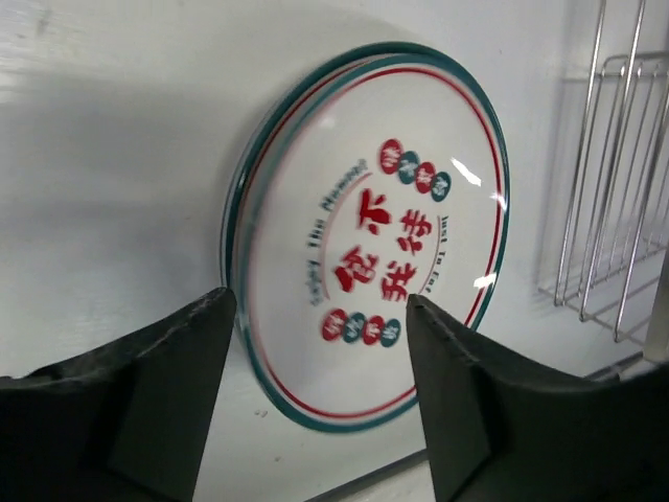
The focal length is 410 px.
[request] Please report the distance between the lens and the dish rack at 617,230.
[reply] About 0.451 m.
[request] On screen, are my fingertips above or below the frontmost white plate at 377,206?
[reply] The fingertips appear below the frontmost white plate at 377,206 in the image.
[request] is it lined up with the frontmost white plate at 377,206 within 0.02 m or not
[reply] no
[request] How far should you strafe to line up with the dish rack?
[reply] Close to 0.318 m to the right.
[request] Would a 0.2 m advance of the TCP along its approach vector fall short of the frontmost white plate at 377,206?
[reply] no
